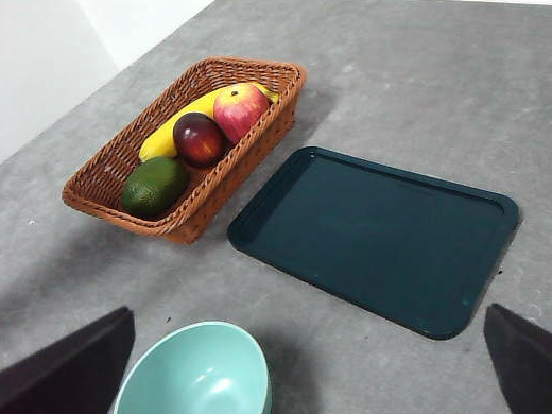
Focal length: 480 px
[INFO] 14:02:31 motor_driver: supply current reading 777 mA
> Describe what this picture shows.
A brown basket of fruit, a dark tray and a pale green bowl sit on a grey surface, with dark gripper fingers at the lower edges.
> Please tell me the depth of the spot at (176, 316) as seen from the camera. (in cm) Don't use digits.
Forty-eight centimetres
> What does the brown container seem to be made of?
Woven wicker
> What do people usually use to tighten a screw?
A screwdriver
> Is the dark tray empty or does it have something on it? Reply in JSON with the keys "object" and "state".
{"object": "dark tray", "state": "empty"}
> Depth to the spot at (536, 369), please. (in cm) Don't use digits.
Nine centimetres
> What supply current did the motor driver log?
The motor driver logged a supply current of 777 mA.
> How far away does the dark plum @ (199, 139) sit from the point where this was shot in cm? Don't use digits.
Fifty-eight centimetres
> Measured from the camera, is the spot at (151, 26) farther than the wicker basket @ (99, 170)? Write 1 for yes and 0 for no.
1
